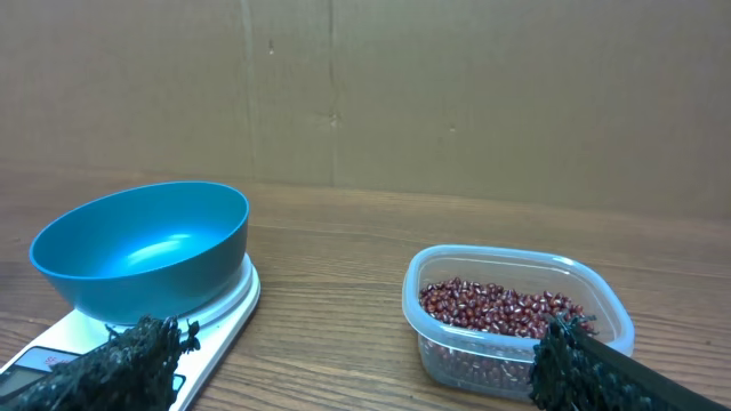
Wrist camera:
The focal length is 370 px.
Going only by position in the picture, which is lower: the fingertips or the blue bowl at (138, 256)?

the fingertips

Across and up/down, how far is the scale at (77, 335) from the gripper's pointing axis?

left: 24.0 cm / down: 15.6 cm

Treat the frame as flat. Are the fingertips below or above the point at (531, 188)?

below

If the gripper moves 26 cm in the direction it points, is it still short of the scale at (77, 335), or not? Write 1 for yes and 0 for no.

0

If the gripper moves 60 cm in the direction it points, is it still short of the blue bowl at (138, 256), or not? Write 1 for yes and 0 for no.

0

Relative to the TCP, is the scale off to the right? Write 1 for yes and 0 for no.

0

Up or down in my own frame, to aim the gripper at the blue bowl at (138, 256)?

down

